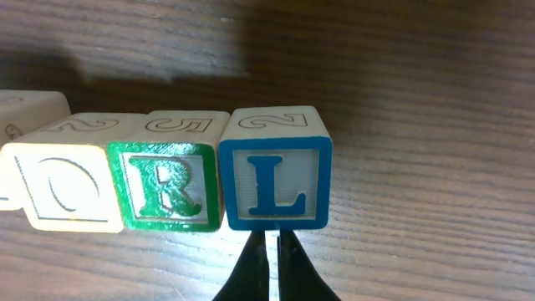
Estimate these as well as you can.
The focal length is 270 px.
**Question:** How wide is the cube at (x=276, y=145) from the gripper's point of view (centimetres)? No need to be exact. Use a full sentence.
**Answer:** The width of the cube at (x=276, y=145) is 3 centimeters.

